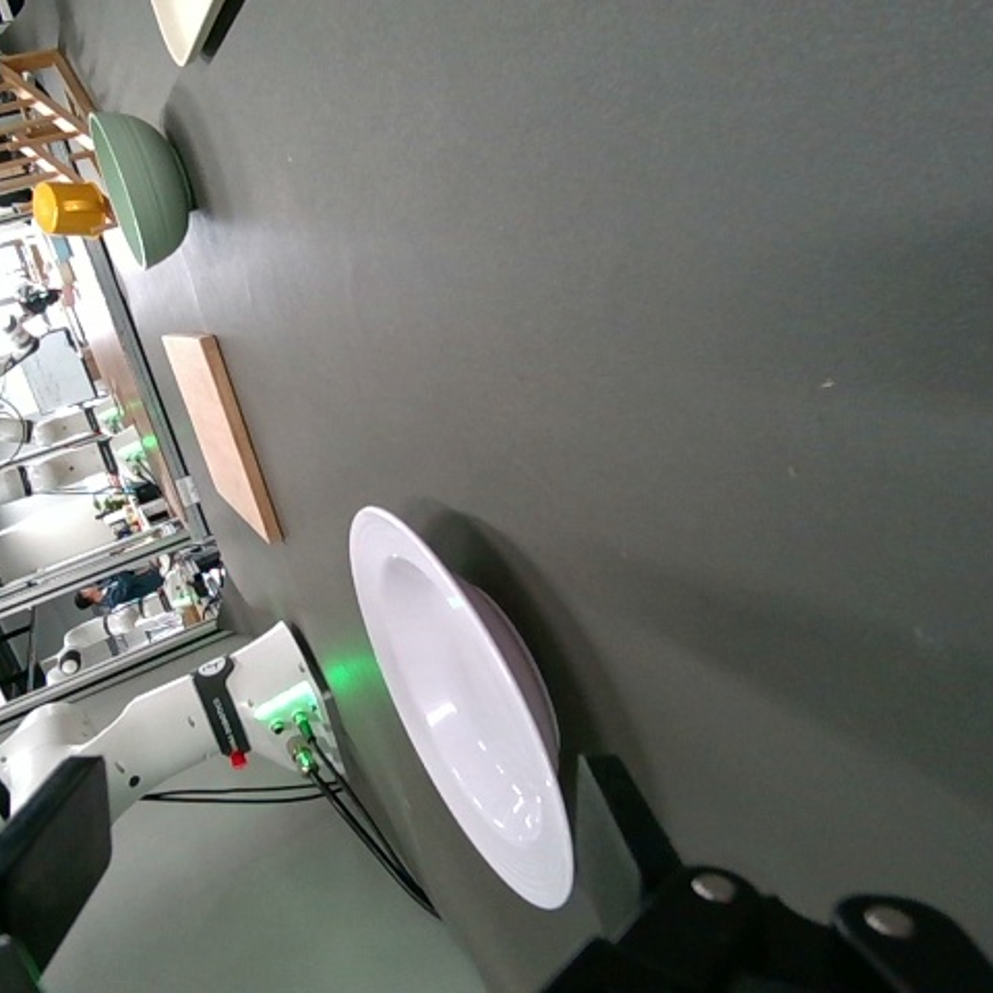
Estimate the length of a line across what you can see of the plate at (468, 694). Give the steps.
Real size ≈ 19.6 cm
Edges: (389, 513), (560, 904)
Size in pixels = √((560 - 389)² + (904 - 513)²) = 427 px
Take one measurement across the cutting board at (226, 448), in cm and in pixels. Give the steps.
Real size ≈ 24.2 cm
Edges: (188, 335), (254, 531)
Size in pixels = √((254 - 188)² + (531 - 335)²) = 207 px
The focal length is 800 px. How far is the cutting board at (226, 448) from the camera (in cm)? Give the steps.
Distance from the camera = focal length × real size / size in pixels = 800 × 24.2 / 207 = 93.5 cm
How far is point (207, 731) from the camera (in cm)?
100.1
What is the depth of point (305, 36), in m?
0.362
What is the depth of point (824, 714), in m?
0.215
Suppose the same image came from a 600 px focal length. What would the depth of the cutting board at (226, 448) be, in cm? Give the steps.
Distance from the camera = focal length × real size / size in pixels = 600 × 24.2 / 207 = 70.1 cm
